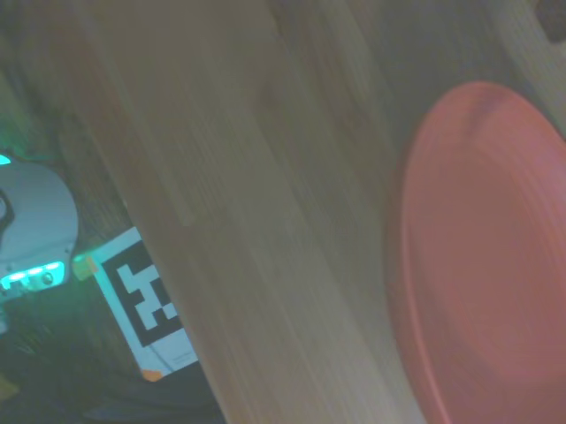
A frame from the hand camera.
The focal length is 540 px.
What's the distance from my viewpoint to the spot at [271, 209]?
A) 752 mm
B) 209 mm
C) 397 mm
D) 110 mm
C
Range to the spot at [251, 89]?
A) 179 mm
B) 121 mm
C) 390 mm
D) 264 mm
C
Distance of the spot at [210, 113] relative to the spot at [251, 89]?
A) 37 mm
B) 20 mm
C) 66 mm
A
depth of the spot at [328, 375]
A) 397 mm
B) 254 mm
C) 619 mm
A
How much distance separates the camera from the spot at [210, 113]?
A) 1203 mm
B) 404 mm
C) 697 mm
D) 234 mm
B
Give an estimate of the distance between the spot at [328, 375] and the spot at [228, 184].
A) 159 mm
B) 82 mm
A
